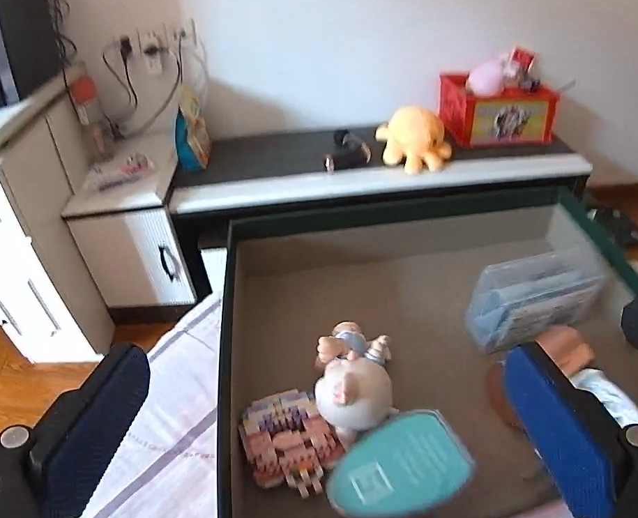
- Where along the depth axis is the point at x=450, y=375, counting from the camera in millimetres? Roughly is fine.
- 264 mm
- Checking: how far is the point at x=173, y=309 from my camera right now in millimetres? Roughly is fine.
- 1229 mm
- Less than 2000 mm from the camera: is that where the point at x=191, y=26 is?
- yes
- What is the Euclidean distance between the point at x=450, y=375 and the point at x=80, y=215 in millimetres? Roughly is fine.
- 1017 mm
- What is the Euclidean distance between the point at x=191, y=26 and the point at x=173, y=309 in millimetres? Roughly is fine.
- 832 mm
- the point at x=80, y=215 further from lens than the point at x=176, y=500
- yes
